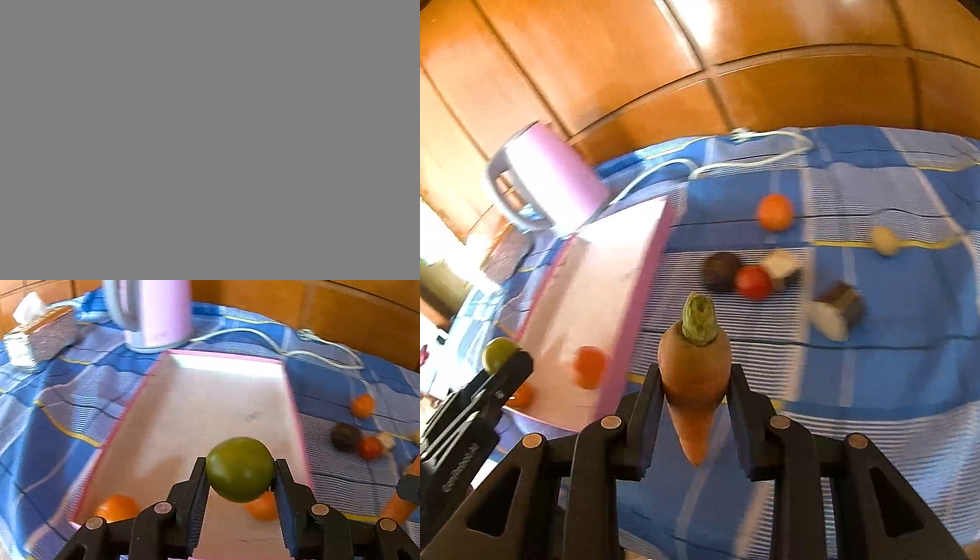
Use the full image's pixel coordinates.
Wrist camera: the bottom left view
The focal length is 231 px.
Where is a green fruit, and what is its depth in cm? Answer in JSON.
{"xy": [240, 469], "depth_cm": 9.8}
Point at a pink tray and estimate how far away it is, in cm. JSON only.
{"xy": [227, 364], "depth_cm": 35.9}
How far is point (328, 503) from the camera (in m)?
0.199
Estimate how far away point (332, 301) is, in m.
0.499
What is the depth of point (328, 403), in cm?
34.4
